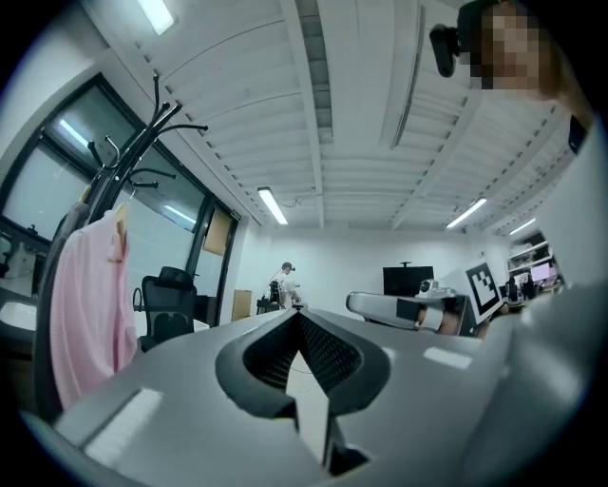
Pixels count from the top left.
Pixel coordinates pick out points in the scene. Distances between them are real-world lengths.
Length of the straight line joining point x=343, y=143 and point x=269, y=260? About 2.97 m apart.
What's farther from the viewpoint: point x=386, y=269 or point x=269, y=260? That would be point x=269, y=260.
Estimate the distance between the camera and point x=333, y=208. About 3.10 m.
Which one is more in the foreground, point x=365, y=237 or point x=343, y=143? Point x=343, y=143 is closer to the camera.
Check whether point x=354, y=218 lies at a greater depth than point x=315, y=124. Answer yes or no. yes
Straight-line distance, point x=354, y=218 to point x=333, y=208? Approximately 0.71 m.
